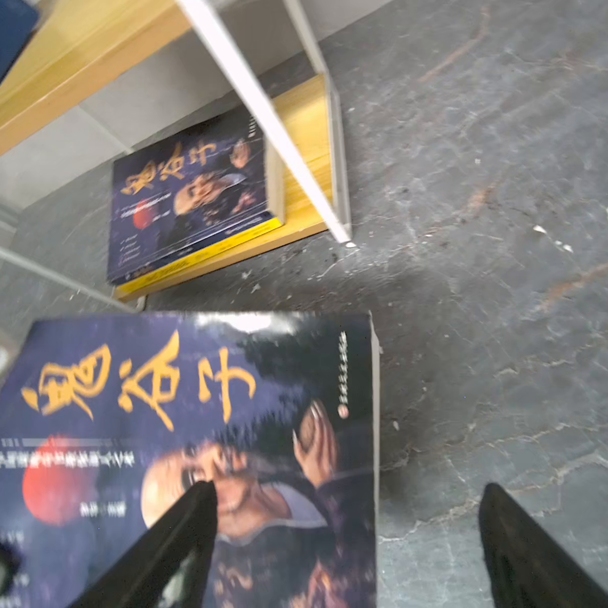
Which wording, closer to or farther from, turns 'the book at pixel <198, 191> is ___ the lens than the white frame bar at pixel <229, 65>' into a correct statement? Format: JSON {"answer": "farther from"}
Looking at a transparency of this image from its reverse side, is the book at pixel <198, 191> to the left or right? Format: JSON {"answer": "right"}
Moving straight from the camera at a steady speed, which of the book at pixel <198, 191> or the white frame bar at pixel <229, 65> would be reached sooner? Format: JSON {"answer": "the white frame bar"}
